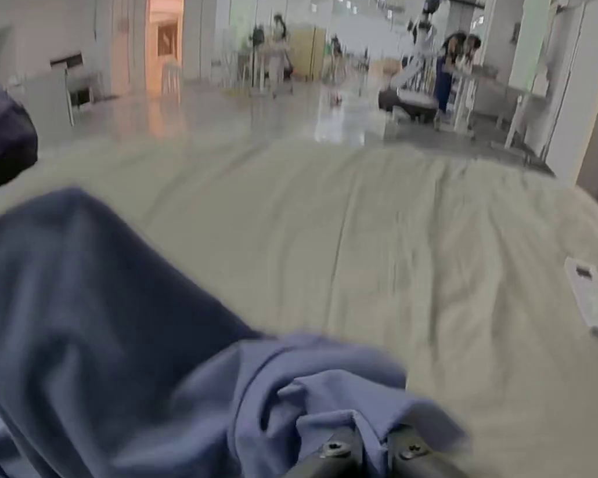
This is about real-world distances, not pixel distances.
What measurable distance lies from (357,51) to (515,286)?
6673 mm

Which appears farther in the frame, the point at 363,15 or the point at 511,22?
the point at 363,15

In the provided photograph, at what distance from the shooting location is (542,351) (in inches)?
9.73

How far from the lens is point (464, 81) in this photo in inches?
139.91

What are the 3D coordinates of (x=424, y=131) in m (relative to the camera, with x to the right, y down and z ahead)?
(1.312, -1.220, 3.335)

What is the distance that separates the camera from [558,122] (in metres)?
2.285

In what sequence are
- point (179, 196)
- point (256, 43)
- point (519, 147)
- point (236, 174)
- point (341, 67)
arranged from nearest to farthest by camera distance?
point (179, 196), point (236, 174), point (519, 147), point (256, 43), point (341, 67)

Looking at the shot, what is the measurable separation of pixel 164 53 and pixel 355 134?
549.5 cm

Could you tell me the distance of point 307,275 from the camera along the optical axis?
1.203ft

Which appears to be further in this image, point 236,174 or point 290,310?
point 236,174

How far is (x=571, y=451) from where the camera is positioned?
6.18 inches

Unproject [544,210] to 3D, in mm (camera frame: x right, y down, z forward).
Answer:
(480, -75, 532)

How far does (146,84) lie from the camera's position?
21.115 ft

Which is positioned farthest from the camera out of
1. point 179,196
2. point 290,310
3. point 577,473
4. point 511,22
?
point 511,22

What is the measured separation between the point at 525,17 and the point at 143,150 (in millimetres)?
4377

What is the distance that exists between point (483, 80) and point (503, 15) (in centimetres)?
197.5

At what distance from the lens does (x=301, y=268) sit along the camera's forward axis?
1.240 ft

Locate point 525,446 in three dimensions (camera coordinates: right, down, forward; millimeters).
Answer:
(166, 157, 173)

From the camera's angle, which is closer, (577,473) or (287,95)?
(577,473)

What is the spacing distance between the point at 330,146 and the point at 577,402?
2.452ft

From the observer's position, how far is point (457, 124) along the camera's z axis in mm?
3528

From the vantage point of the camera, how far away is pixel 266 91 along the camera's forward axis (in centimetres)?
568.1

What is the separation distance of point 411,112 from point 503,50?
230.2cm
